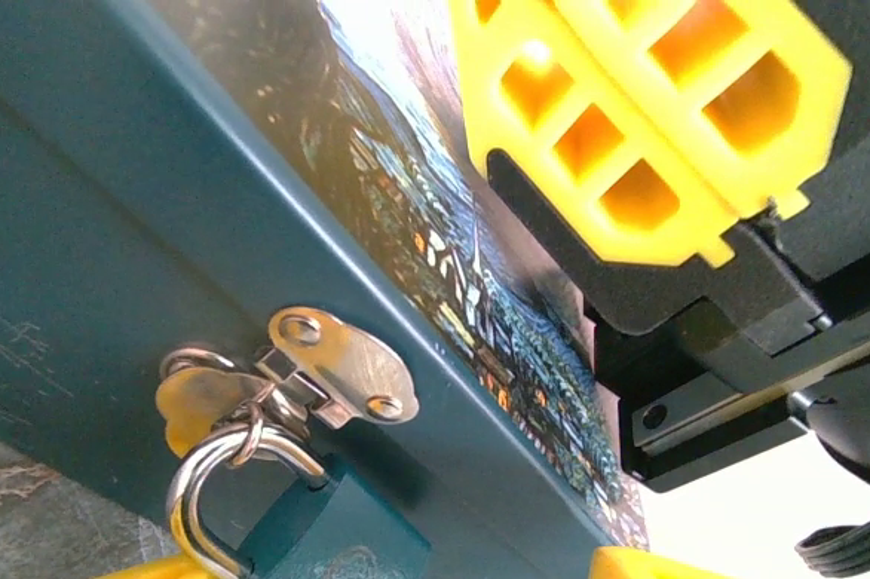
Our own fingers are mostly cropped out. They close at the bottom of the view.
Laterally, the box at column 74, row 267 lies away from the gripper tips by 4 cm left.
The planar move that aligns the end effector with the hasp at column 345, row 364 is 1 cm left and 4 cm up.
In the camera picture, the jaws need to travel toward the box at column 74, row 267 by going up.
